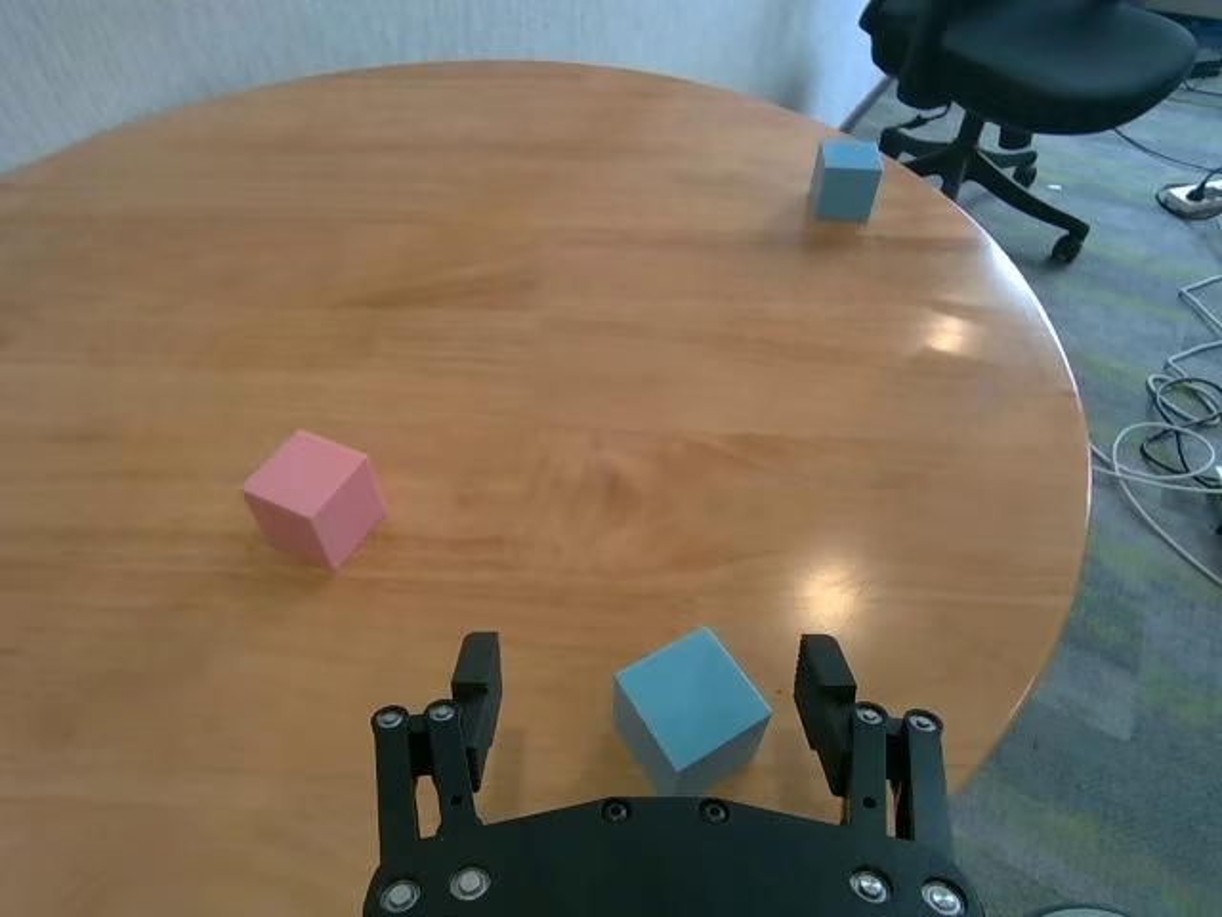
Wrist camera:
The pink block sits 23.8 cm from the camera.
A gripper closing on the pink block needs an opening of about 4.2 cm.
From the lens, the table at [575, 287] is about 36.7 cm away.
